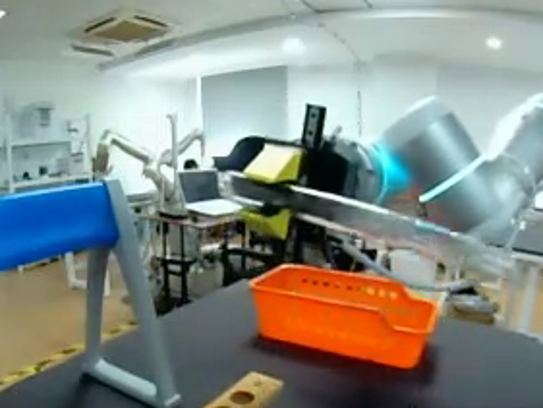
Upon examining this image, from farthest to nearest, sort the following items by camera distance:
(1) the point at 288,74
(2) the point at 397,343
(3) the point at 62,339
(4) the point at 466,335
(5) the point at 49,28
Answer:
(1) the point at 288,74, (5) the point at 49,28, (3) the point at 62,339, (4) the point at 466,335, (2) the point at 397,343

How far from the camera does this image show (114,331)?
2401 millimetres

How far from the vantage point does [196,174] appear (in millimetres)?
2594

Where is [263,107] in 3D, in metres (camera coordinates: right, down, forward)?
(-0.092, -1.485, 6.171)

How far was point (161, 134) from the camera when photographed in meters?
6.198

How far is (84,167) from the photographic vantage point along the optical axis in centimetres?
485.6

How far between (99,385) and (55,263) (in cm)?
425.9

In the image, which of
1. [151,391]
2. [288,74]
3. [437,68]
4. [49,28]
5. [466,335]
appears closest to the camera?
[151,391]

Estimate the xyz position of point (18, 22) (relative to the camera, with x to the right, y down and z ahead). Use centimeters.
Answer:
(-229.8, -192.5, 315.8)

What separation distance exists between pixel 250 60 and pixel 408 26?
8.118 feet

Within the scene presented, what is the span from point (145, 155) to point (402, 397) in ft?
9.029

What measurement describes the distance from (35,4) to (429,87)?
4470 millimetres

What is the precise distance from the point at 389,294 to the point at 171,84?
6321mm

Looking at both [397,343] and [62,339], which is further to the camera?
[62,339]

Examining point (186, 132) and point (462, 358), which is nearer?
point (462, 358)

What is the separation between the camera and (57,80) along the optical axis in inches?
182.10

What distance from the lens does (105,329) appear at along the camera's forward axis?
242.6 cm

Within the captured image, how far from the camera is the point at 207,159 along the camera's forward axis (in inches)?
149.30

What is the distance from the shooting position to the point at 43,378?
47.3 centimetres

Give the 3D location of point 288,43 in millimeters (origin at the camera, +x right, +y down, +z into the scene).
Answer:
(247, -1963, 4731)

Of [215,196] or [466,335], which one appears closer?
[466,335]

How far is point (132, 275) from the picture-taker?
16.85 inches

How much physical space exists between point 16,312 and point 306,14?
3840 mm
